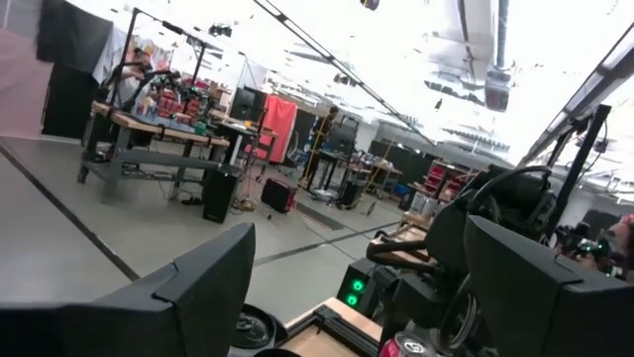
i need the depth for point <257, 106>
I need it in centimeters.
~479.3 centimeters
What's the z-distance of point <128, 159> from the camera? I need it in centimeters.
~320.1 centimeters
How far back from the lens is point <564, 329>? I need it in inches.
~2.5 inches
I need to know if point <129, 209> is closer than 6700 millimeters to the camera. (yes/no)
yes
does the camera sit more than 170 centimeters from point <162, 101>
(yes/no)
yes
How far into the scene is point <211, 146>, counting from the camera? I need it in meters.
~3.896 meters
